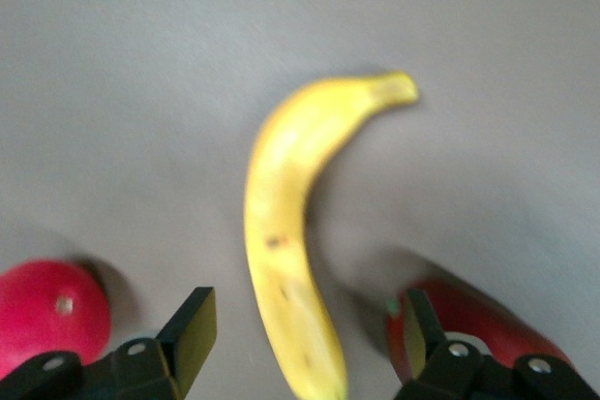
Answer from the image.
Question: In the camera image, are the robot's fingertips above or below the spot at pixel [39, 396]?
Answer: above

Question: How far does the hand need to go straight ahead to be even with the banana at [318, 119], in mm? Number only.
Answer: 49

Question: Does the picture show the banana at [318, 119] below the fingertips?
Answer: no

